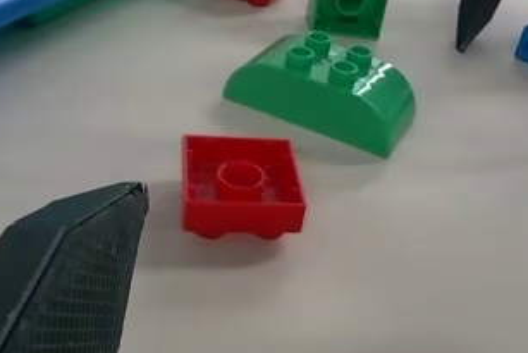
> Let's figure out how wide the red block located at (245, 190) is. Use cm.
Best guess: 3.1 centimetres.
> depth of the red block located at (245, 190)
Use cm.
Close to 18.2 centimetres.
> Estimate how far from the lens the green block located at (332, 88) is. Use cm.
Somewhere near 22.8 centimetres.
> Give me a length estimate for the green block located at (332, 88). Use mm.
That's around 61 millimetres.
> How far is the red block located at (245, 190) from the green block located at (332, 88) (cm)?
Estimated: 6.1 centimetres.
